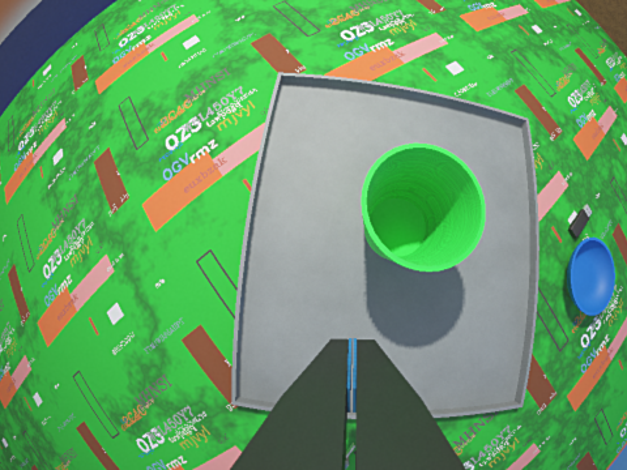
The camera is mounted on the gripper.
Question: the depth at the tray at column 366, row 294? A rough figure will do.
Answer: 24 centimetres

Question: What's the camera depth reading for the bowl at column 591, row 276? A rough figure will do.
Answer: 22 centimetres

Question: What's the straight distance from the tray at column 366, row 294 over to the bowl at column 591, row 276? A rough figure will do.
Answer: 26 centimetres

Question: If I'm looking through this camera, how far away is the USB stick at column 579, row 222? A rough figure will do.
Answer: 23 centimetres

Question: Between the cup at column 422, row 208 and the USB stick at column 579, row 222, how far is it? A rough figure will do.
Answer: 20 centimetres

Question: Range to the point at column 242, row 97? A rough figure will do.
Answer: 27 centimetres

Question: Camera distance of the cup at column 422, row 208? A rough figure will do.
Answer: 23 centimetres

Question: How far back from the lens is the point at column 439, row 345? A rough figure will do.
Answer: 23 centimetres

